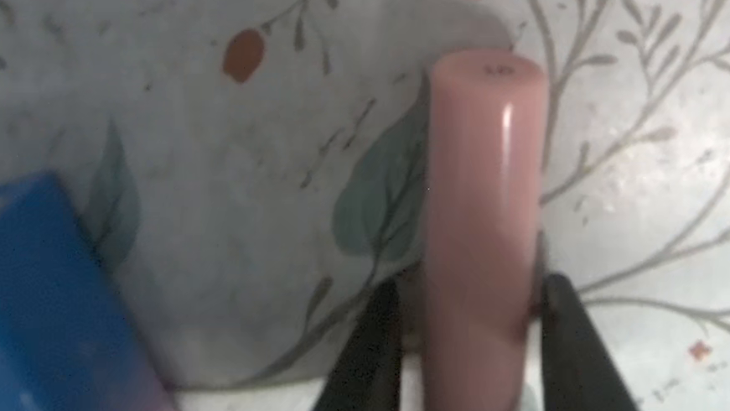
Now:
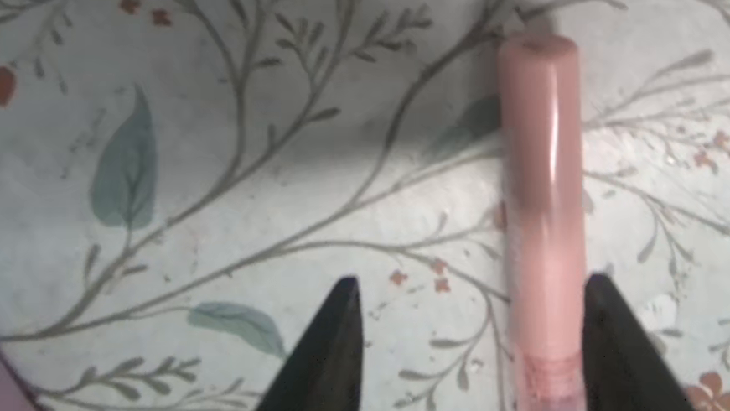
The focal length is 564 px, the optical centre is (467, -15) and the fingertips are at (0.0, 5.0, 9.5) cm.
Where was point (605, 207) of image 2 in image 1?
out of view
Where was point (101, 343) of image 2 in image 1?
[309, 403]
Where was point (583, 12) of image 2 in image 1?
out of view
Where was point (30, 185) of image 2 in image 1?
[257, 192]
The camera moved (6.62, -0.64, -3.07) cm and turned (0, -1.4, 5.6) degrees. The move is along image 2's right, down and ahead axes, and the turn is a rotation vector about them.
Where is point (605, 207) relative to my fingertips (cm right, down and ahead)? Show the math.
Same point in image 1: out of view, so can't triangulate
Estimated depth: about 13.1 cm
Right of the camera: about 3.2 cm
Down from the camera: about 4.8 cm
Offset = (right, down, depth) - fingertips = (3.2, 4.8, 13.1) - (0.0, 5.0, 9.5) = (3.2, -0.2, 3.6) cm
Between the fingers? no
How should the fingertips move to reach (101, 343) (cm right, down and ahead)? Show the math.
Same point in image 1: (309, 403)
Lens distortion: small
With the camera's turn undone = (309, 403) rotated by (0, 1.4, -5.6) degrees = (365, 413)
Parallax in x = 365 - 101 = 264 px
Pixels from centre = 365 - 467 = -102 px
Depth = (focal length * move right - pixels from centre * move ahead) / parallax = (564 * 6.62 - (-102) * (-3.07)) / 264 = (3733.68 - 313.14) / 264 = 3420.54 / 264 = 13.0 cm
Right of the camera: about -8.5 cm
Down from the camera: about 7.7 cm
Offset = (right, down, depth) - fingertips = (-8.5, 7.7, 13.0) - (0.0, 5.0, 9.5) = (-8.5, 2.7, 3.5) cm
Between the fingers? no
